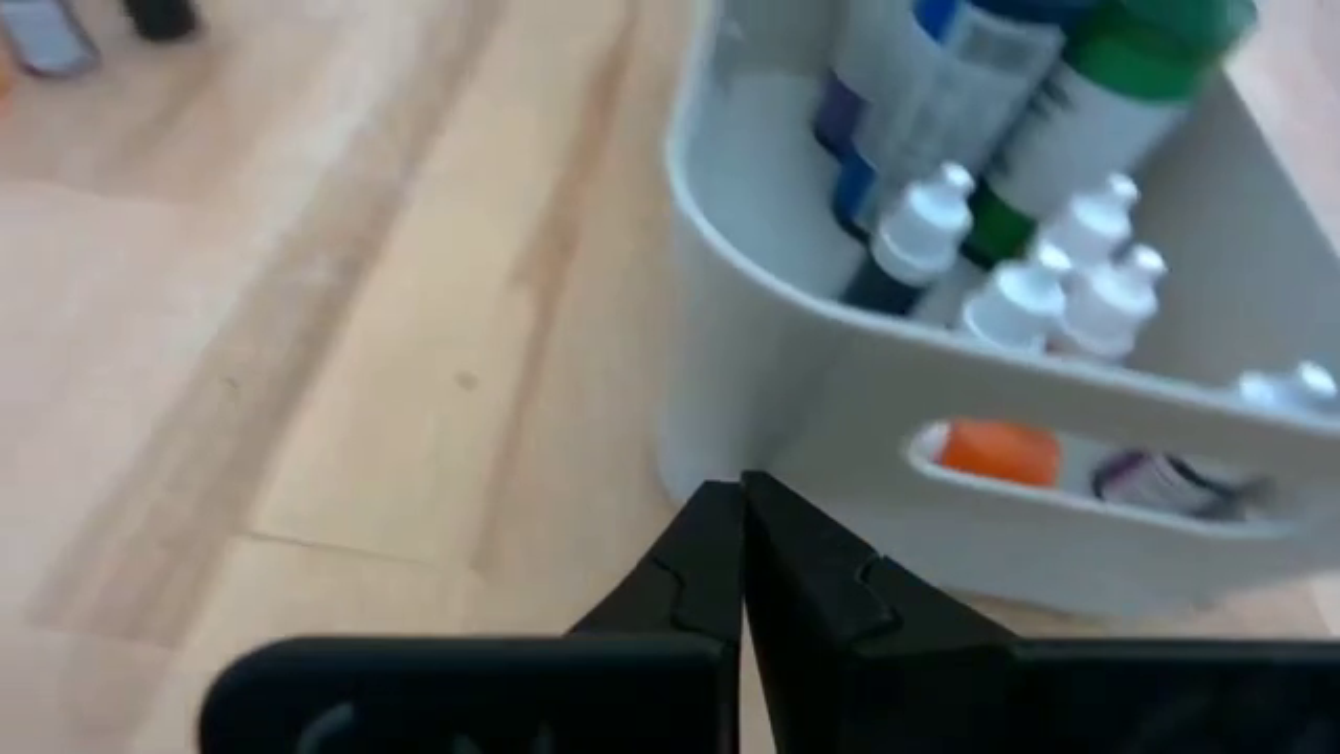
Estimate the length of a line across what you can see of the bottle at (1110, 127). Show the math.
True size ≈ 3.2 cm
Edge pixels: (1048, 81), (1147, 154)
Size in the image = √((1147 − 1048)² + (154 − 81)²) = 123 px
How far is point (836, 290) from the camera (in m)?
0.190
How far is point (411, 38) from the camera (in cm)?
22.7
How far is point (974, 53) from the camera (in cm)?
17.0
